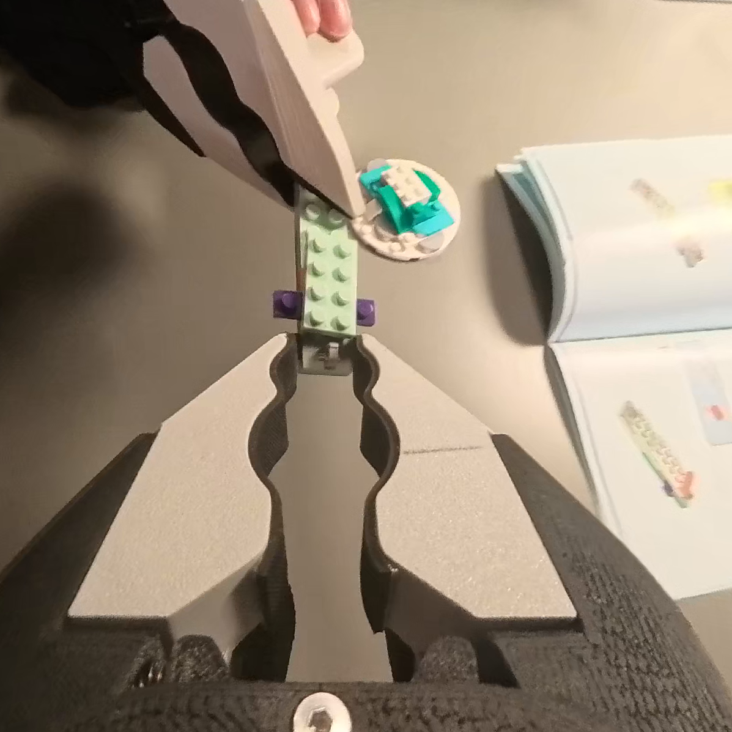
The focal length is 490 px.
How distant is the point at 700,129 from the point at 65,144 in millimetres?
398

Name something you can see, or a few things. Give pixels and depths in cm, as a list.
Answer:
- open pale blue instruction booklet (730,354): 28.3 cm

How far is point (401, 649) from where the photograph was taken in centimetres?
19.4

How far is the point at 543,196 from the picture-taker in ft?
0.871

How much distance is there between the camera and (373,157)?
0.289 metres

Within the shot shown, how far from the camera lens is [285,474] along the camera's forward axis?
0.210 meters

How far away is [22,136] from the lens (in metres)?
0.243

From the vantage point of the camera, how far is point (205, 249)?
24.3 cm

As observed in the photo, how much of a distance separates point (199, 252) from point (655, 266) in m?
0.226

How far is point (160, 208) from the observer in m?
0.245

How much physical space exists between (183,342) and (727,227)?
27.6 centimetres

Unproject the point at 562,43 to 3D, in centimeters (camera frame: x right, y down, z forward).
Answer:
(13.3, -22.2, 36.4)

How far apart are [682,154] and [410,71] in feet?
0.538

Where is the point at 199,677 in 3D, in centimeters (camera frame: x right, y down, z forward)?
(-2.0, 3.6, 5.4)

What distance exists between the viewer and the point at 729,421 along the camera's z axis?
10.59 inches
